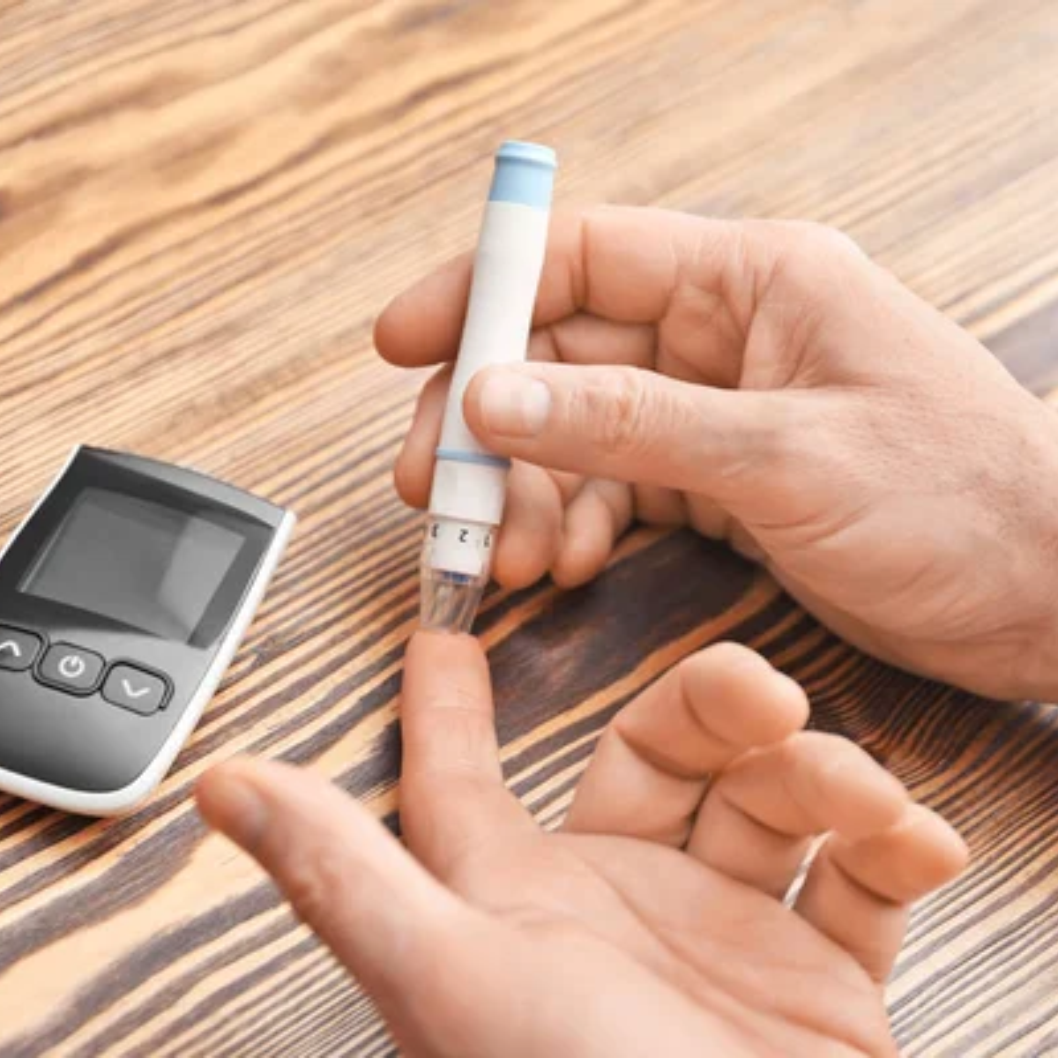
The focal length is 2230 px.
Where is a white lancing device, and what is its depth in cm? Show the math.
Pixel: (488, 347)
Edge pixels: (440, 622), (530, 146)
Apparent size = sqrt((530 - 440)**2 + (622 - 146)**2) = 484 px
True size ~ 10.7 cm
Depth = focal length * true size / apparent size = 2230 * 10.7 / 484 = 49.3 cm
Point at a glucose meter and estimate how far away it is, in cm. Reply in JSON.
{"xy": [104, 630], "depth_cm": 47.5}
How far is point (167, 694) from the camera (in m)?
0.469
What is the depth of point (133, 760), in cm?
45.9
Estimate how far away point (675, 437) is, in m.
0.469
